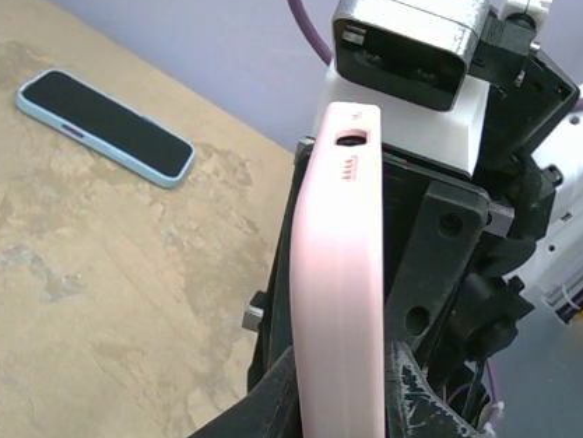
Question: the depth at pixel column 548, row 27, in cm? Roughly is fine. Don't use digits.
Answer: Sixty-four centimetres

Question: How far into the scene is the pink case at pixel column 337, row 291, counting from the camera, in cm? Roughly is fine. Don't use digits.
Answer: Eight centimetres

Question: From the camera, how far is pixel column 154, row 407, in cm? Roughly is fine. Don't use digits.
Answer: Forty-one centimetres

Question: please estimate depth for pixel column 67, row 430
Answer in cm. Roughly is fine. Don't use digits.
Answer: Thirty-eight centimetres

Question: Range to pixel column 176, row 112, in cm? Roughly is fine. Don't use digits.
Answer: Sixty-eight centimetres

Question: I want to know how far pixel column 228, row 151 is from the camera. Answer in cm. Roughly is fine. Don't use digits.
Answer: Sixty-eight centimetres

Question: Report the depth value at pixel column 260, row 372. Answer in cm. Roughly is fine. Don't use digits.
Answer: Twenty-three centimetres

